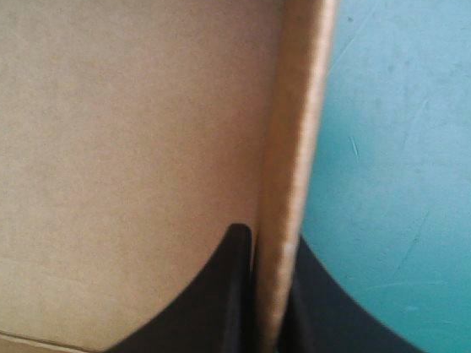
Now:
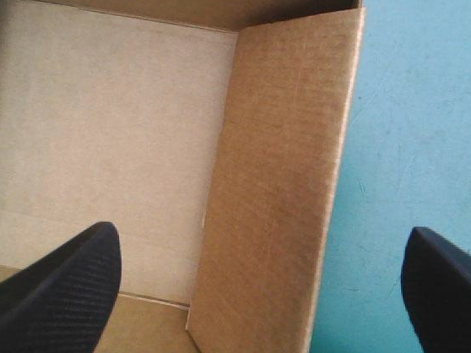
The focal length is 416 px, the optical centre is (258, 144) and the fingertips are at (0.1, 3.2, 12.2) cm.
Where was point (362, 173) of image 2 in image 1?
[355, 128]
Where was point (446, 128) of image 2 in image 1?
out of view
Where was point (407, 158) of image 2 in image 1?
[417, 104]
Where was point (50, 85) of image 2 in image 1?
out of view
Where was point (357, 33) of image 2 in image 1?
out of view
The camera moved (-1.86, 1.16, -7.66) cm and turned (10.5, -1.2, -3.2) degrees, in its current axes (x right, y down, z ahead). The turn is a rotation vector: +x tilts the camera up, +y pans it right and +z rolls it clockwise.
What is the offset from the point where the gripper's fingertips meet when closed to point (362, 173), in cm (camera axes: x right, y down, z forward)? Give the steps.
In image 1: (355, 128)
Lens distortion: small
Corrected for the turn = (355, 128) rotated by (-10.5, 1.2, 3.2) degrees = (364, 211)
Parallax in y = 211 - 173 = 38 px
Pixels from centre = 211 - 144 = 67 px
Depth = (focal length * move down - pixels from centre * move ahead) / parallax = (416 * 1.16 - 67 * (-7.66)) / 38 = (482.56 - (-513.22)) / 38 = 995.78 / 38 = 26.2 cm
Right of the camera = (x - centre x) * depth / focal length = (362 - 258) * 26.2 / 416 = 6.5 cm
Down from the camera = (y - centre y) * depth / focal length = (173 - 144) * 26.2 / 416 = 1.8 cm
From the fingertips = (right, down, depth) - fingertips = (6.5, 1.8, 26.2) - (0.1, 3.2, 12.2) = (6.4, -1.4, 14.0) cm
Would the fingertips close on that exact spot? no
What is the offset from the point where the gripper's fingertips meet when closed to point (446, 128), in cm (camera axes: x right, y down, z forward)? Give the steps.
In image 1: out of view, so can't triangulate
Depth ≈ 25.8 cm
Right of the camera = (x - centre x) * depth / focal length = (446 - 258) * 25.8 / 416 = 11.7 cm
Down from the camera = (y - centre y) * depth / focal length = (128 - 144) * 25.8 / 416 = -1.0 cm
From the fingertips = (right, down, depth) - fingertips = (11.7, -1.0, 25.8) - (0.1, 3.2, 12.2) = (11.6, -4.2, 13.6) cm
Would the fingertips close on that exact spot? no
